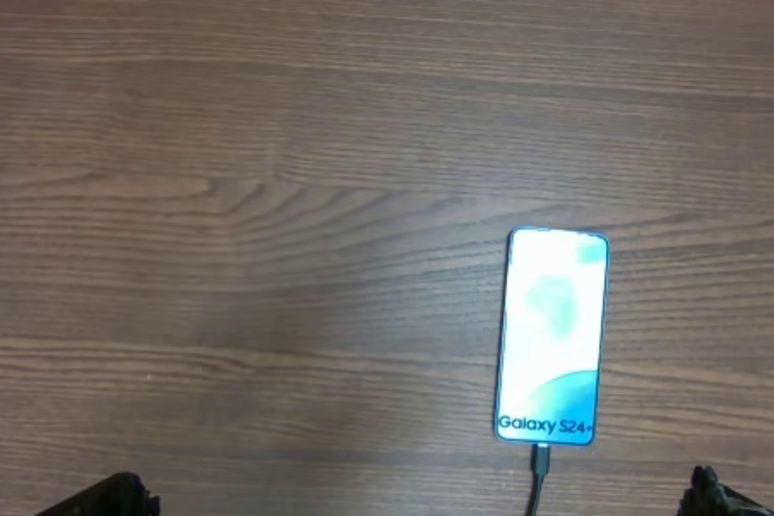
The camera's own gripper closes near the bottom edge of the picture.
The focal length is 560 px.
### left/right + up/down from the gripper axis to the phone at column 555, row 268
Go 9.8 centimetres right and 8.2 centimetres down.

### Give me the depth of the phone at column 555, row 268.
41.3 centimetres.

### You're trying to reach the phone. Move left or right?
I'm going with right.

